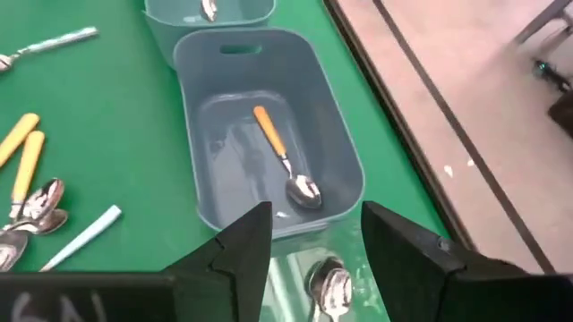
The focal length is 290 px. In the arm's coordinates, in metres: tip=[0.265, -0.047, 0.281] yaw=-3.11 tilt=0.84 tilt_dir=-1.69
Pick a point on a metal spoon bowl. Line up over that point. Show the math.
Metal spoon bowl: pixel (330, 287)
Where the gripper would land: (256, 280)
Error right in the image ≈ 0.087 m
Error up in the image ≈ -0.009 m
Image right, in the arm's axes = (cos(yaw), sin(yaw)) = (cos(-3.11), sin(-3.11)) = (-1.000, -0.032)
Image up, in the arm's axes = (-sin(yaw), cos(yaw)) = (0.032, -1.000)
Move = error right × image right + error up × image up = 0.087 × (-1.000, -0.032) + (-0.009) × (0.032, -1.000) = (-0.087, 0.006) m
Goal = tip + move = (0.265, -0.047) + (-0.087, 0.006) = (0.178, -0.041) m
Length of the move = √((-0.087)² + 0.006²) = 0.087 m
Already lined up (within 0.02 m)? 0.087 ≥ 0.02, so no
